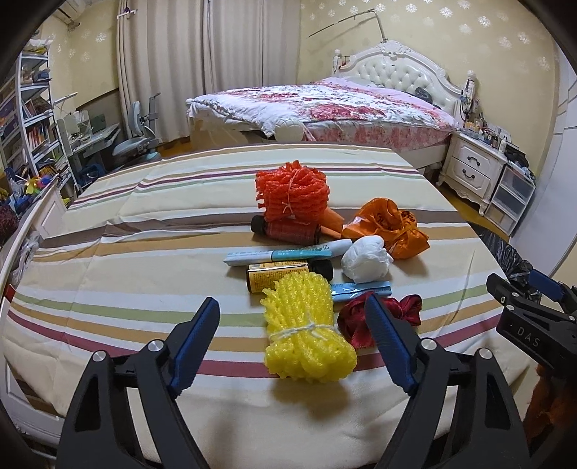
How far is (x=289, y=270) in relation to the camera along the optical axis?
0.575ft

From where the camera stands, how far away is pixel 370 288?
173mm

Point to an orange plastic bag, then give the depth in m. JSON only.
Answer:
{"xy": [393, 227], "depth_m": 0.212}

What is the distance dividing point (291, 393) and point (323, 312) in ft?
0.202

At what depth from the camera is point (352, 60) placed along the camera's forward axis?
2.029 meters

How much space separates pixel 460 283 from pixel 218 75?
3067mm

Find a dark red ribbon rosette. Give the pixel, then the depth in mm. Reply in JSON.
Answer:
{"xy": [356, 321], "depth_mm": 140}

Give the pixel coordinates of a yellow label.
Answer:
[278,276]

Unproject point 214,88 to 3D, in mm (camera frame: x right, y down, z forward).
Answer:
(-966, -1938, 2162)

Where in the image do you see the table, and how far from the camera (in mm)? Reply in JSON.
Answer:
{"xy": [108, 253], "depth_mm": 214}

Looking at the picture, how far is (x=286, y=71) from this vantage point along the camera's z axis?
8.315 ft

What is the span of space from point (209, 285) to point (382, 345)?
154 millimetres

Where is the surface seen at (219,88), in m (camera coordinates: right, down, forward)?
(-0.911, -1.955, 2.215)

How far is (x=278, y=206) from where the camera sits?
203 millimetres

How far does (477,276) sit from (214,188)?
1.232 feet

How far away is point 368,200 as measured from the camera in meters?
0.287

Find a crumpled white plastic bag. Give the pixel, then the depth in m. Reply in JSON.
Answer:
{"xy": [366, 263], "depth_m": 0.169}

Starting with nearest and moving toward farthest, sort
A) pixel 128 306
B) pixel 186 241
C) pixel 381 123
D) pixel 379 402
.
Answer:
pixel 379 402
pixel 128 306
pixel 186 241
pixel 381 123

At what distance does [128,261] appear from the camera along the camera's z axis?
206mm

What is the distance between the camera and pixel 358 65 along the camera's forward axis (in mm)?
2000

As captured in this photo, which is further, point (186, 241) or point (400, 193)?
point (400, 193)

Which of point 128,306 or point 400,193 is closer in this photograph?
point 128,306
